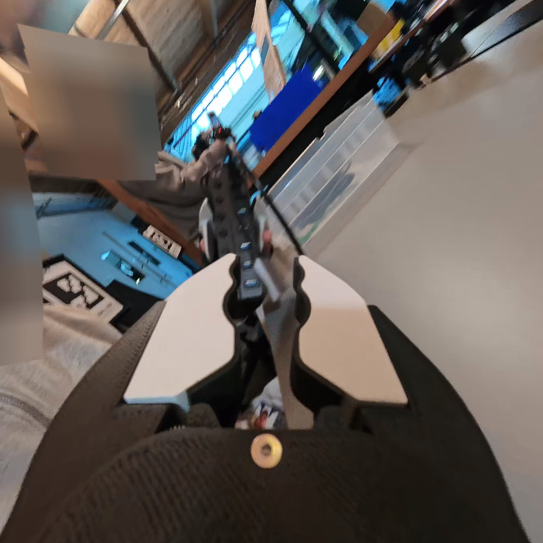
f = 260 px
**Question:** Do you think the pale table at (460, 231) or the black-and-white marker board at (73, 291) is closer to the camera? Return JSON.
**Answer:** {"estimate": "pale table"}

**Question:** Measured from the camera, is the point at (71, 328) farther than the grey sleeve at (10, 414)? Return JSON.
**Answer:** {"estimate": true}

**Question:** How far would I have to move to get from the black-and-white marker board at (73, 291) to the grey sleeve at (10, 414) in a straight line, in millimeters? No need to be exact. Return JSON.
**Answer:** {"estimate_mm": 777}

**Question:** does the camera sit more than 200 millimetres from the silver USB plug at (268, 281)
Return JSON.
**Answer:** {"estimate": true}

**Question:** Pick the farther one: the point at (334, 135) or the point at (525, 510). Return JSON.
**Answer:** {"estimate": "point at (334, 135)"}

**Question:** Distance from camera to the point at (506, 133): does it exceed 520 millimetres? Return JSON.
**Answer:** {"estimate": false}

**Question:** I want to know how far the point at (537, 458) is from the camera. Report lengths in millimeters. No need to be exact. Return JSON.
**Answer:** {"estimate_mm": 104}

